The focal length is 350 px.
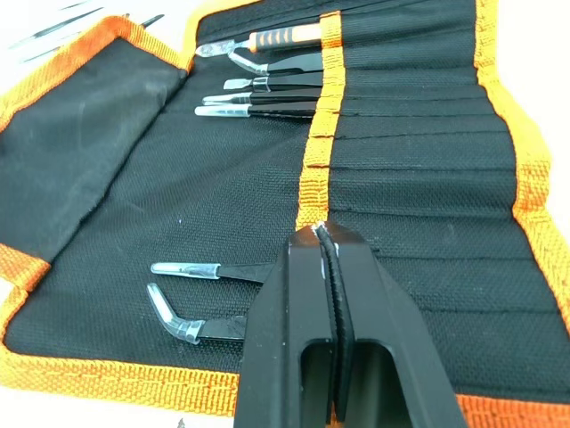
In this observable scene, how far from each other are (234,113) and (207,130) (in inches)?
0.58

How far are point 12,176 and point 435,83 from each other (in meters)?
0.18

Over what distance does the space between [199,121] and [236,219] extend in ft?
0.22

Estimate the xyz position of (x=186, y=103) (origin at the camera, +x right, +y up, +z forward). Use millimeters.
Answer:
(-54, 56, 184)

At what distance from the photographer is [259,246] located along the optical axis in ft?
0.38

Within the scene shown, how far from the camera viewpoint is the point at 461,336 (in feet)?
0.29

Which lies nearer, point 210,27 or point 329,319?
point 329,319

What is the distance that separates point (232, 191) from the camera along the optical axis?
128mm

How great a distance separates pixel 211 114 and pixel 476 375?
5.72 inches

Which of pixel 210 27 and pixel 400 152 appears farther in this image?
pixel 210 27

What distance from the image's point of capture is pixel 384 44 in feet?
0.57

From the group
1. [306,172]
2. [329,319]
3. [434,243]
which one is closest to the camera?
[329,319]

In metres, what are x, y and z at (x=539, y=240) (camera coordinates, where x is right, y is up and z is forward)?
(0.072, -0.008, 0.101)

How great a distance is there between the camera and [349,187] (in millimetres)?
121

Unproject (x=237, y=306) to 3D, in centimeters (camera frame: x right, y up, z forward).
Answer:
(-1.5, -2.8, 10.3)

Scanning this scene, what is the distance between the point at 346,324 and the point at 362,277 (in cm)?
1.1

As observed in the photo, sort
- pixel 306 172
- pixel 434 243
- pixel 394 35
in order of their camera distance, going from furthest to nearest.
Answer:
1. pixel 394 35
2. pixel 306 172
3. pixel 434 243

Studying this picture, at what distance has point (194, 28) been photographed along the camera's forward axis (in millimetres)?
215

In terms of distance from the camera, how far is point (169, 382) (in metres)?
0.09

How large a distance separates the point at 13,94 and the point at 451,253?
18.1 centimetres

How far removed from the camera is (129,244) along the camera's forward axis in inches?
4.89

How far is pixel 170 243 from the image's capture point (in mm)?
122

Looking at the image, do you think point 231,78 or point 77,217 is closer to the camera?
point 77,217
